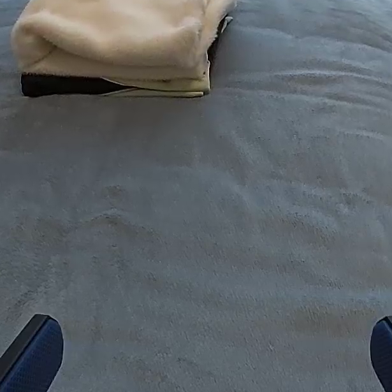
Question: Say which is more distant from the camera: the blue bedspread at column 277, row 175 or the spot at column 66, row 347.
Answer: The blue bedspread at column 277, row 175, by depth.

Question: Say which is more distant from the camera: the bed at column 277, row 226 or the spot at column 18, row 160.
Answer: The spot at column 18, row 160, by depth.

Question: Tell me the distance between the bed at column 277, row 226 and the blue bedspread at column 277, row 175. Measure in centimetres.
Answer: They're about 6.8 cm apart.

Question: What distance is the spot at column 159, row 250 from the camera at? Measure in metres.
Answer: Depth: 0.333 m.

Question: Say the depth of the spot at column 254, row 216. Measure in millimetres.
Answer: I'd estimate 356 mm.

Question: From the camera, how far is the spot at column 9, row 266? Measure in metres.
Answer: 0.318 m or so.

